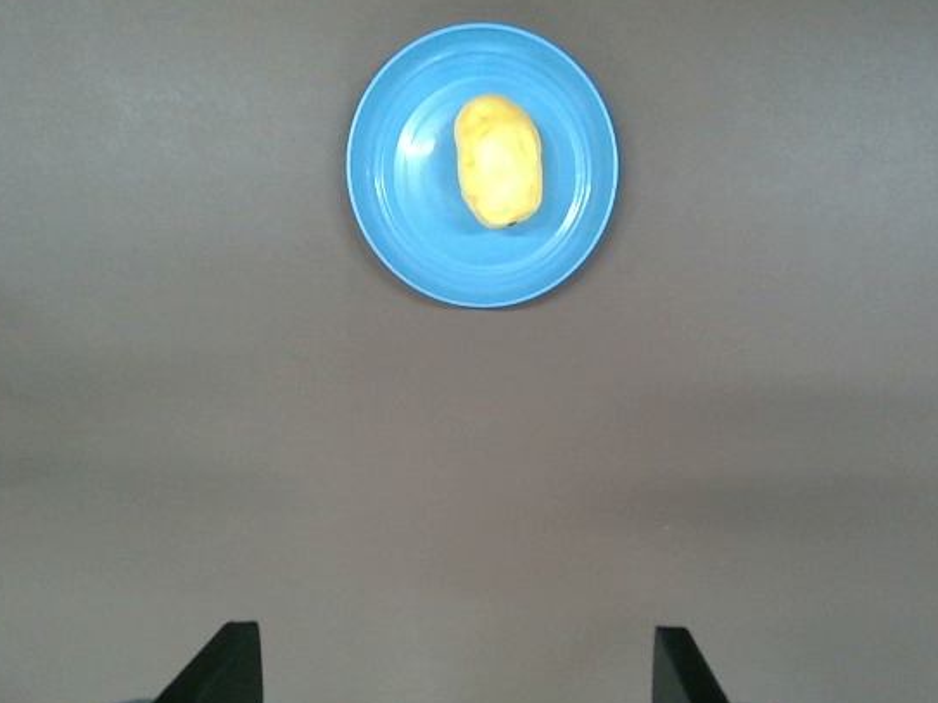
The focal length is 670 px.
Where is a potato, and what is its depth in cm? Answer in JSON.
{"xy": [498, 163], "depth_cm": 46.1}
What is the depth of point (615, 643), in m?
0.607
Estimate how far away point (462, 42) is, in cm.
47.6
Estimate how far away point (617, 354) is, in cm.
54.4
